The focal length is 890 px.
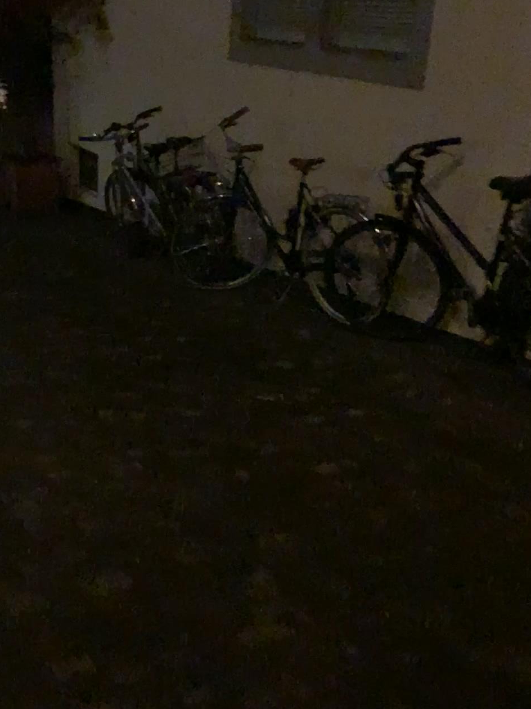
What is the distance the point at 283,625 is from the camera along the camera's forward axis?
224 cm

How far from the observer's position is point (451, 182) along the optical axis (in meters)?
4.57

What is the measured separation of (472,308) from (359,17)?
168 cm

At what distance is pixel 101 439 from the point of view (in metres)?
3.36

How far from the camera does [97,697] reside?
193cm

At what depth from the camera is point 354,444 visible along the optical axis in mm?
3442

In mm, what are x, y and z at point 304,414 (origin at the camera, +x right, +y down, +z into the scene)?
(161, 251, 3721)

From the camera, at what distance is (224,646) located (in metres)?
2.15

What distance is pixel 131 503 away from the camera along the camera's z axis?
286cm

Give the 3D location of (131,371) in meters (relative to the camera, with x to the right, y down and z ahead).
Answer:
(-0.63, 0.08, 4.17)

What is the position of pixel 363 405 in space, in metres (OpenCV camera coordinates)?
(0.42, 0.22, 3.86)

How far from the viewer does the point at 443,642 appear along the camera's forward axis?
2196 millimetres

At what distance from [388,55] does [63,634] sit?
11.8 ft

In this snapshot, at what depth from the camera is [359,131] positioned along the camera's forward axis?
16.5 feet

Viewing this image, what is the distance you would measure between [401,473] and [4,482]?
1.38m
